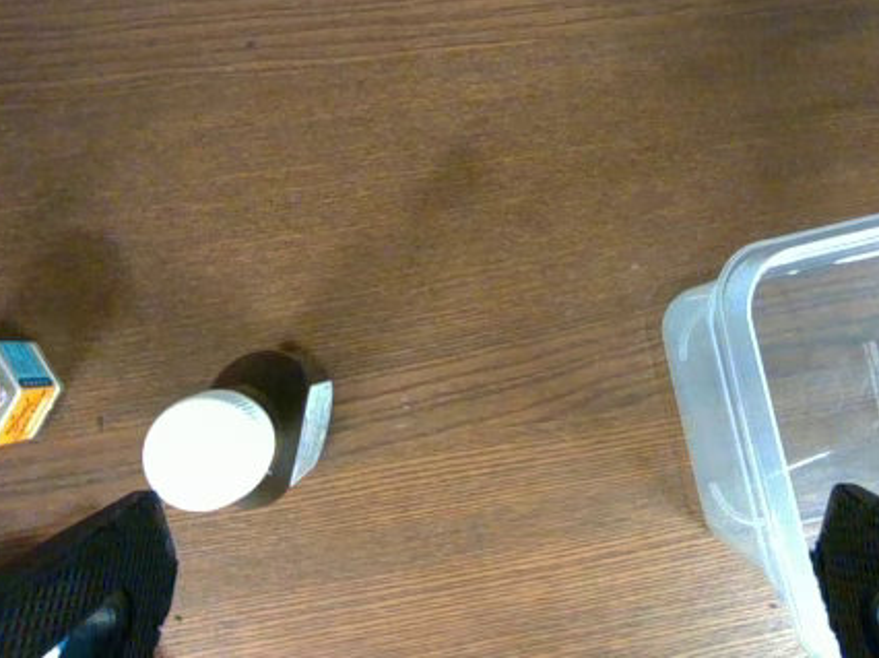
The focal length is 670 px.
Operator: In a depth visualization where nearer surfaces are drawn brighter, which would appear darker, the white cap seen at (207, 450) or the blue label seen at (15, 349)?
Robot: The blue label.
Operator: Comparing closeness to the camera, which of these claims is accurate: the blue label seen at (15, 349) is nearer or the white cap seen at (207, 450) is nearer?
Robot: The white cap is nearer.
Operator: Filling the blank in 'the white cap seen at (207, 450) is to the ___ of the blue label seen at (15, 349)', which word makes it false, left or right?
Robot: Left.
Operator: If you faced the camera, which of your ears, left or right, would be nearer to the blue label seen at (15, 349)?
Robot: Right.
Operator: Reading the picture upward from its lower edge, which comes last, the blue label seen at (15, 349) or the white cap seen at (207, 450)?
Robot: The blue label.
